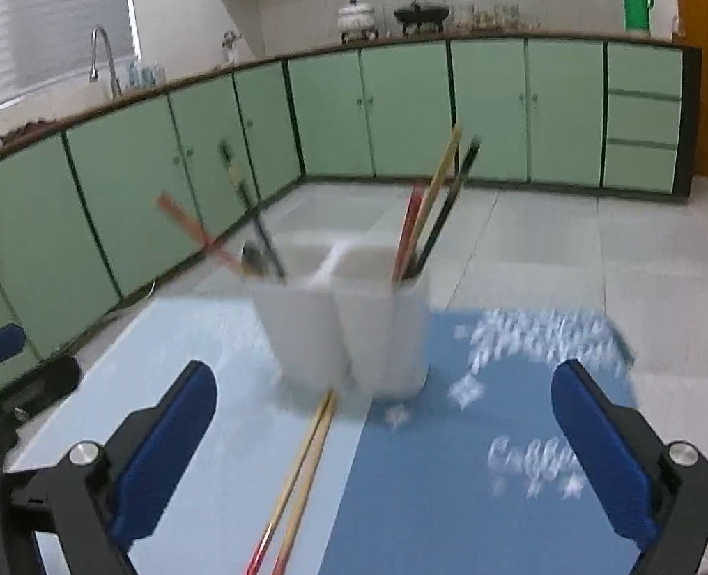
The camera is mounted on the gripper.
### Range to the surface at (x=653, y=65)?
about 51 inches

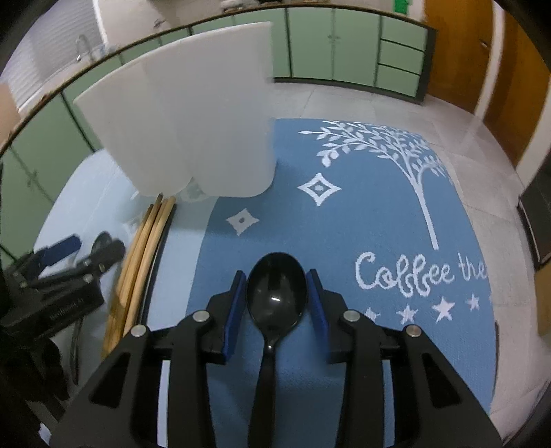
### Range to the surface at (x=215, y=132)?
about 5 inches

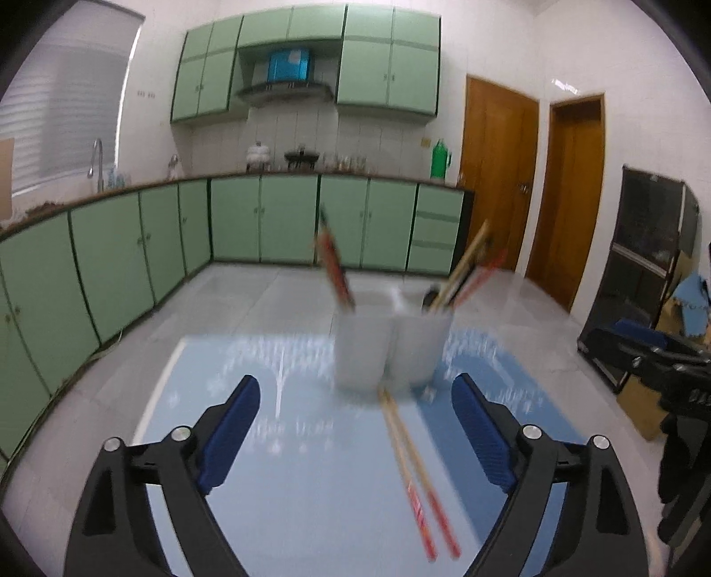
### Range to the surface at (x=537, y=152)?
about 82 inches

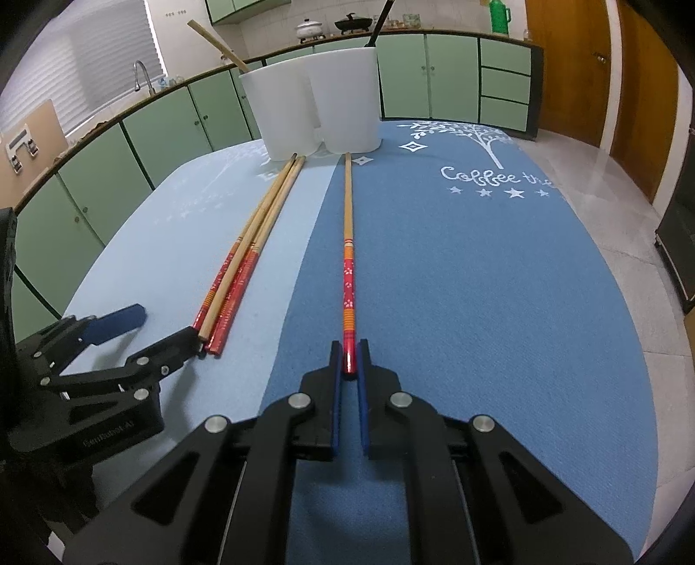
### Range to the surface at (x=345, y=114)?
about 9 inches

